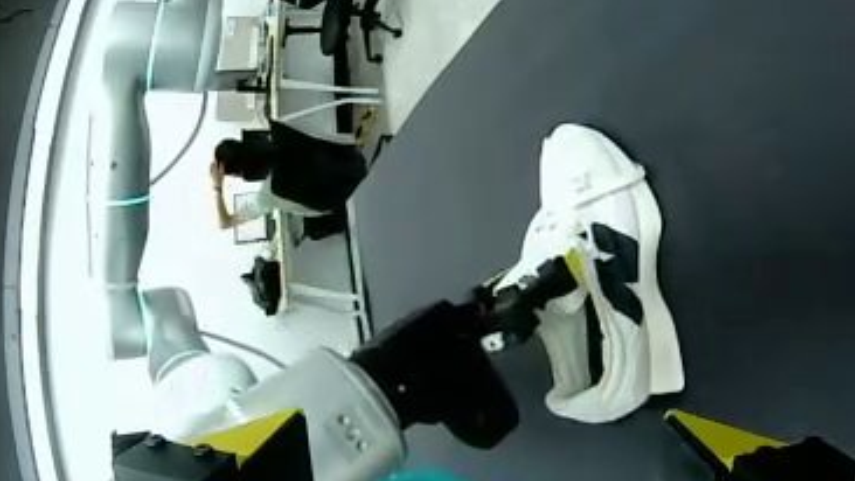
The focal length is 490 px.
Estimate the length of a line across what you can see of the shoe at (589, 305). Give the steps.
Actual size ≈ 28.9 cm
Edge pixels: (564, 127), (606, 421)
Size in pixels = sqrt((606 - 564)^2 + (421 - 127)^2) = 297 px
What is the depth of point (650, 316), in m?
0.41
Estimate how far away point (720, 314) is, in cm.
38.4
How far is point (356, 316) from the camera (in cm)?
344.6
